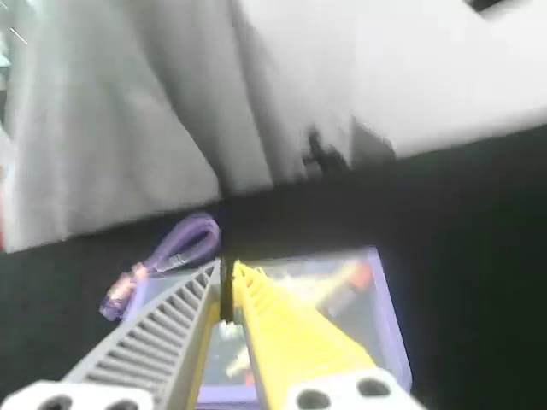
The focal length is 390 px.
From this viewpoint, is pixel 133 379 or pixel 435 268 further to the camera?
pixel 435 268

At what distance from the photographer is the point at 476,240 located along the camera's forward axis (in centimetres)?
38.1

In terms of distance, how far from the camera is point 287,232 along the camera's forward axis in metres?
0.432

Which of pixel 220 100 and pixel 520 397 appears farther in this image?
pixel 220 100

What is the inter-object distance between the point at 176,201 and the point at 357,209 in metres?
0.235

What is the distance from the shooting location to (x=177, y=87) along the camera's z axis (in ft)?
1.586

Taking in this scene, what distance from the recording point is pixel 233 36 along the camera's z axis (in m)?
0.569

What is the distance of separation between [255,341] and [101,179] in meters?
0.401

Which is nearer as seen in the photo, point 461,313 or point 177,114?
point 461,313

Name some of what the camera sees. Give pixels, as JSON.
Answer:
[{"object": "pouch", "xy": [367, 298]}]

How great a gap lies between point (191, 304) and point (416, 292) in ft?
0.928

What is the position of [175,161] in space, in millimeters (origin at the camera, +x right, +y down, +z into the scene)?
(-114, -49, 496)

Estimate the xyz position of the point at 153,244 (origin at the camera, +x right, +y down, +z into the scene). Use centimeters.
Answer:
(-13.0, 5.3, 45.3)

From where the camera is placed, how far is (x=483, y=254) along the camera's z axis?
36.4 centimetres

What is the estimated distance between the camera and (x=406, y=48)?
984 mm

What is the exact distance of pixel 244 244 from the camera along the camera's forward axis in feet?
1.391

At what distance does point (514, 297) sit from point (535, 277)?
32 mm

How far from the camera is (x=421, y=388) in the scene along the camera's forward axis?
26.8 cm
